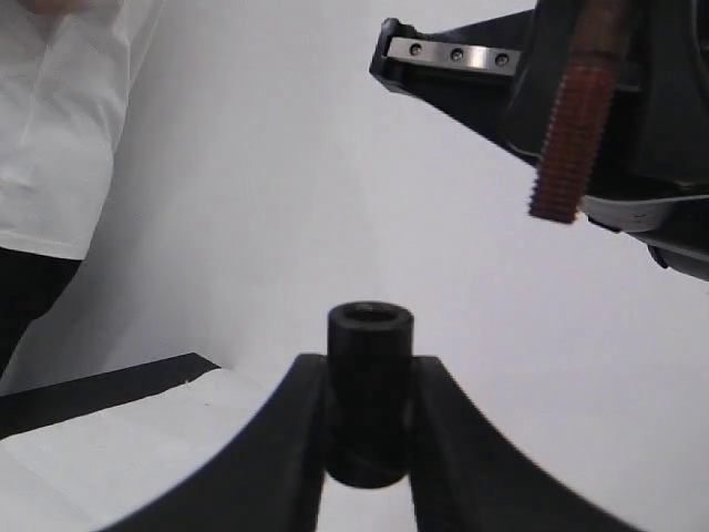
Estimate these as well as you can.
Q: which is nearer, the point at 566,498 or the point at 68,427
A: the point at 566,498
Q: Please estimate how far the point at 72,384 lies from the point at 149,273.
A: 25.1 centimetres
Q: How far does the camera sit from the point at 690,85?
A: 11.6 centimetres
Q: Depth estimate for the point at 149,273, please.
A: 88.0 centimetres
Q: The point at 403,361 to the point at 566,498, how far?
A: 4.2 centimetres
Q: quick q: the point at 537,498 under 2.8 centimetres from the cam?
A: no
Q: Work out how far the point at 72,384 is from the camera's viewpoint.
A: 66.0 centimetres
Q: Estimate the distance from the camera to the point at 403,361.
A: 10.5 centimetres
